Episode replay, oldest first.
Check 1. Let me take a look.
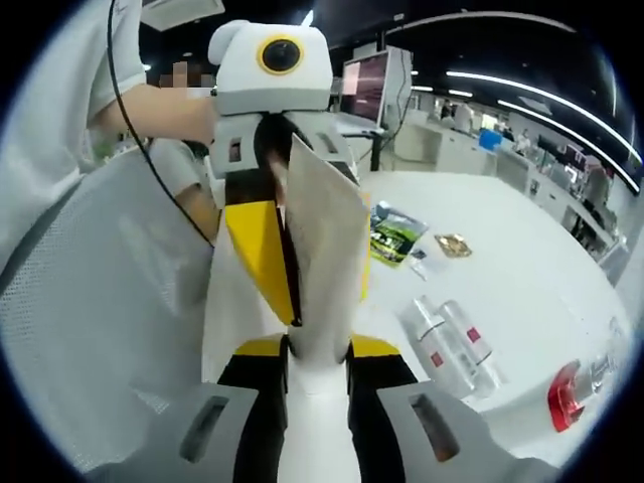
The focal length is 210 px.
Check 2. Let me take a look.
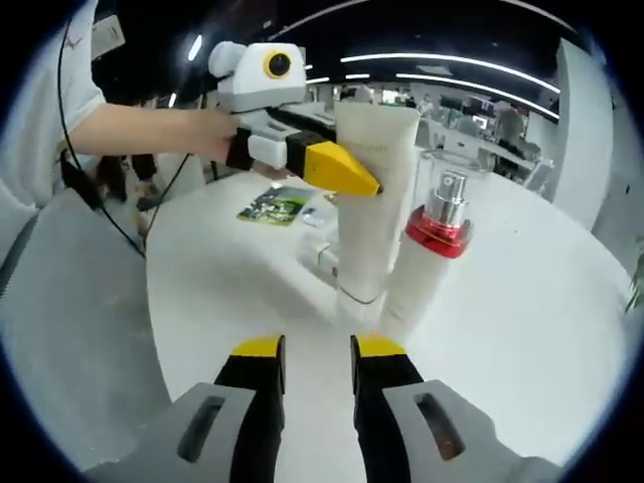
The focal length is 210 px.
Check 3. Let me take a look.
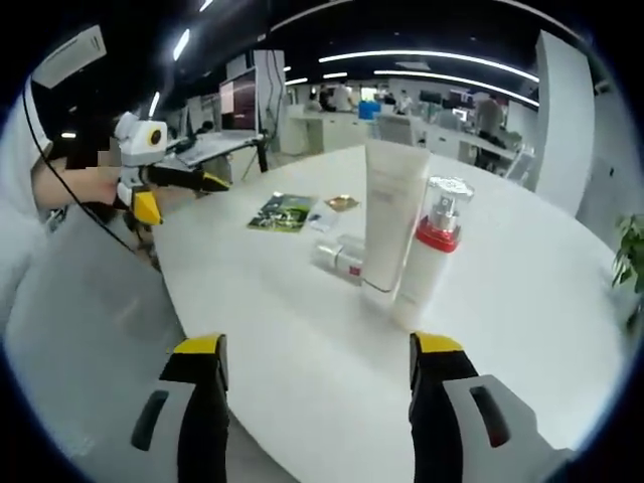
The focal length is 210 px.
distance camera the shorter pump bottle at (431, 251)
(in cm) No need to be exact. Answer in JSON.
{"result_cm": 16}
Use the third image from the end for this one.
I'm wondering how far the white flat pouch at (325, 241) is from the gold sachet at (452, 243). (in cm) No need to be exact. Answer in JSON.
{"result_cm": 37}
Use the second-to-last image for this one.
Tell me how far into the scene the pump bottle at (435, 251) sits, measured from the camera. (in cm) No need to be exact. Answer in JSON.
{"result_cm": 10}
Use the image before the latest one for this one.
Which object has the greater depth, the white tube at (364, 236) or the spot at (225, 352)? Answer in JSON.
{"result": "spot at (225, 352)"}
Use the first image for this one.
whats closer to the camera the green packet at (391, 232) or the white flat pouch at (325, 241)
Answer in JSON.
{"result": "white flat pouch"}
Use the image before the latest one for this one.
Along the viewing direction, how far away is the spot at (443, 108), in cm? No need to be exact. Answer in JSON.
{"result_cm": 396}
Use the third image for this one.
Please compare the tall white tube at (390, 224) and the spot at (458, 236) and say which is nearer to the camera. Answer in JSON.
{"result": "spot at (458, 236)"}
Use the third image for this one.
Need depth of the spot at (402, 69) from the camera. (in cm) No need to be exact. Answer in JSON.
{"result_cm": 390}
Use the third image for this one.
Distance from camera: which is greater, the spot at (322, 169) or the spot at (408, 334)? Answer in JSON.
{"result": "spot at (322, 169)"}
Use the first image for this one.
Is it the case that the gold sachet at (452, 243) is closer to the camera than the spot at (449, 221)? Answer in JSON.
{"result": true}
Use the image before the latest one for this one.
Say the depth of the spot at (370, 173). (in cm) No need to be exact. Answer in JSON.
{"result_cm": 13}
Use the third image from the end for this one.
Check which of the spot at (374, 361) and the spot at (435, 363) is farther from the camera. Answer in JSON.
{"result": "spot at (435, 363)"}
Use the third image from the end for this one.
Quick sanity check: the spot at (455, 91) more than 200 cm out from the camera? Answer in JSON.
{"result": true}
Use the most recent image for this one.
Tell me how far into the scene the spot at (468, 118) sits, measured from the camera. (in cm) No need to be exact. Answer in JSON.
{"result_cm": 322}
